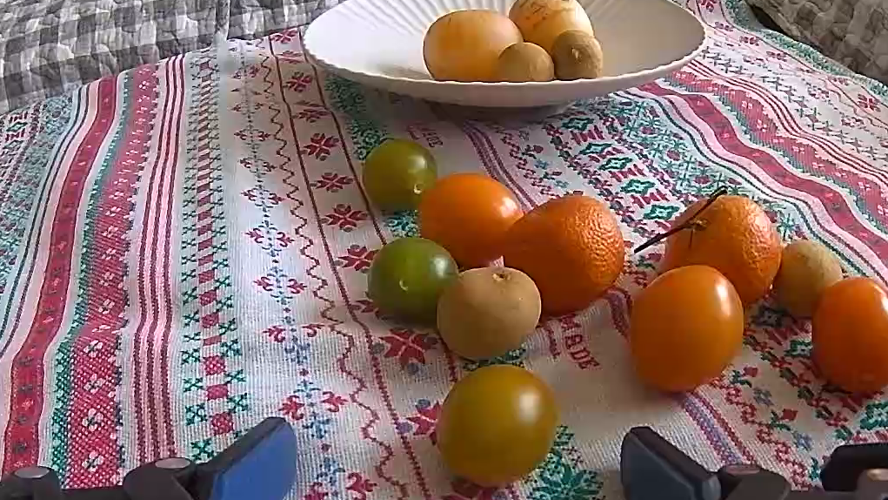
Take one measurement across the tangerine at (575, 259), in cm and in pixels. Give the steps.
True size ≈ 3.3 cm
Endpoints: (536, 208), (602, 294)
Size in pixels = √((602 - 536)² + (294 - 208)²) = 108 px
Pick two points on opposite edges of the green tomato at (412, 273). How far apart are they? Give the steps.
True size ≈ 2.6 cm
Endpoints: (390, 315), (430, 241)
Size in pixels = √((430 - 390)² + (315 - 241)²) = 84 px
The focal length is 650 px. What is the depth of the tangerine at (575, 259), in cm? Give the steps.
Distance from the camera = focal length × true size / size in pixels = 650 × 3.3 / 108 = 19.9 cm
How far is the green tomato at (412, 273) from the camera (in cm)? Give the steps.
Distance from the camera = focal length × true size / size in pixels = 650 × 2.6 / 84 = 20.1 cm
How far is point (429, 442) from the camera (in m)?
0.165
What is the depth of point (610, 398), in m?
0.176
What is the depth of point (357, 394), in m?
0.177
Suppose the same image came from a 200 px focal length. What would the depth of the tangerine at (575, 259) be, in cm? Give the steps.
Distance from the camera = focal length × true size / size in pixels = 200 × 3.3 / 108 = 6.1 cm
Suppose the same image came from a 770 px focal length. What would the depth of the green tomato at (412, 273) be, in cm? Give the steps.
Distance from the camera = focal length × true size / size in pixels = 770 × 2.6 / 84 = 23.8 cm
